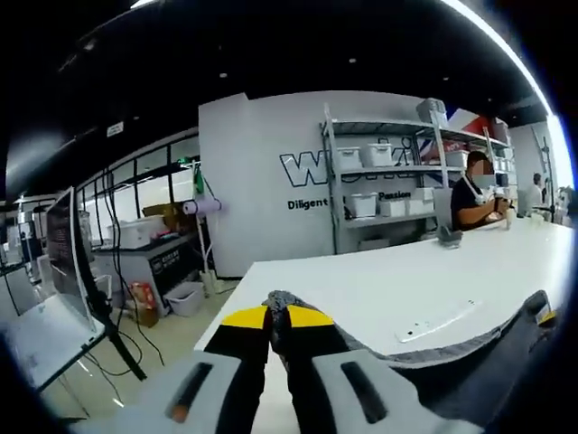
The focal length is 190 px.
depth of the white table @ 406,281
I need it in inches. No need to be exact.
19 in
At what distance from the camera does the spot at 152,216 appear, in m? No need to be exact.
2.06 m
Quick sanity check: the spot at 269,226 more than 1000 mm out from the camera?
yes
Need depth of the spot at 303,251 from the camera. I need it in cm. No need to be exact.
255 cm
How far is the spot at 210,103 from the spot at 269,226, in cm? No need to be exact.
201 cm
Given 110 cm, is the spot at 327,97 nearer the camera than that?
no
